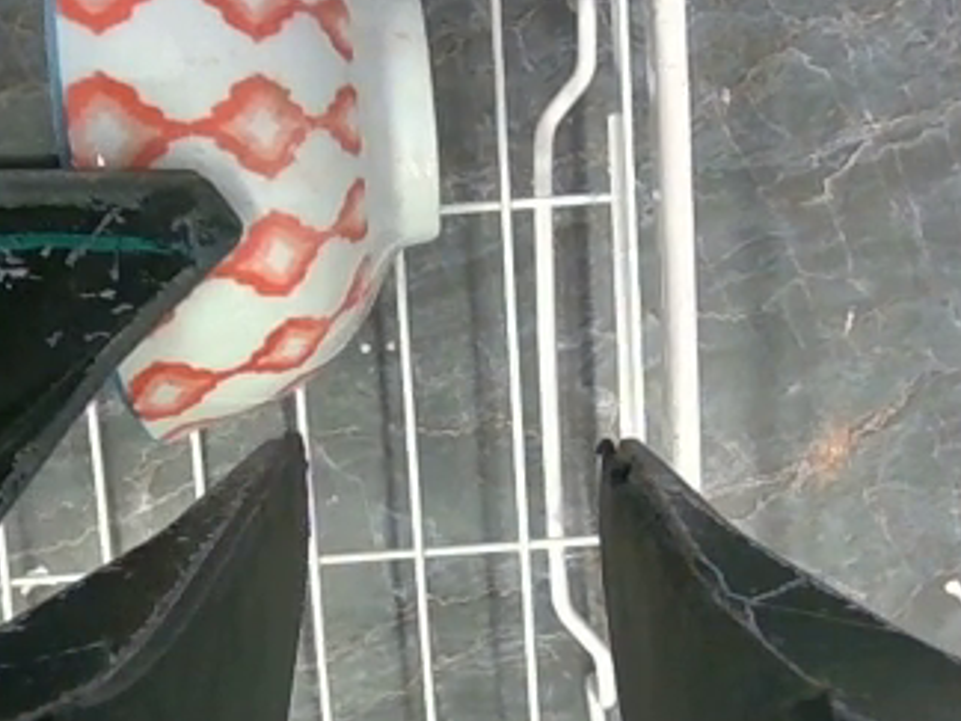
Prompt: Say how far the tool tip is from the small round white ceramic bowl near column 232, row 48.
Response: 3.0in

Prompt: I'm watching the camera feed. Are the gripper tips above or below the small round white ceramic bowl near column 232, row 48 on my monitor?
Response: below

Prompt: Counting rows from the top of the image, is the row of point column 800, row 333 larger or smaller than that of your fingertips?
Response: smaller

